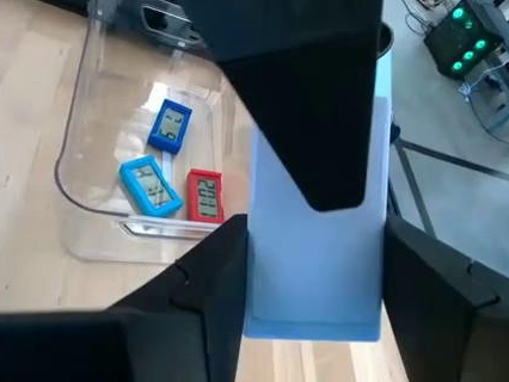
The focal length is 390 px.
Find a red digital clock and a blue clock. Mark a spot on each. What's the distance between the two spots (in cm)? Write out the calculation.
Red digital clock: pixel (204, 180), depth ≈ 41.7 cm
Blue clock: pixel (154, 196), depth ≈ 37.7 cm
Offset across the image ≈ 4.4 cm
Depth offset = 41.7 − 37.7 = 4.0 cm
Straight-line distance = √(offset across the image² + depth offset²) = √(4.4² + 4.0²) = 5.9 cm
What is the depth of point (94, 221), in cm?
35.0
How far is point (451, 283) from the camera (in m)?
0.066
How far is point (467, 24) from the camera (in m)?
3.267
